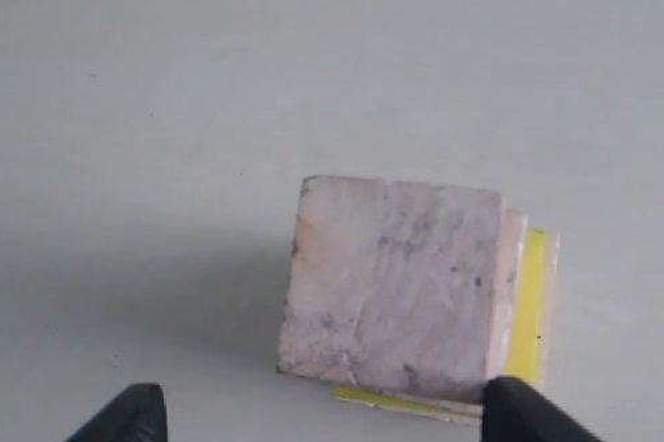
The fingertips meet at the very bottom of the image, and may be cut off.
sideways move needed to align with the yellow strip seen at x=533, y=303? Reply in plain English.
Maybe 66 mm right.
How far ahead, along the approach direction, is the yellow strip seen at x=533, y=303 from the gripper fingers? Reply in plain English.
Estimated 84 mm.
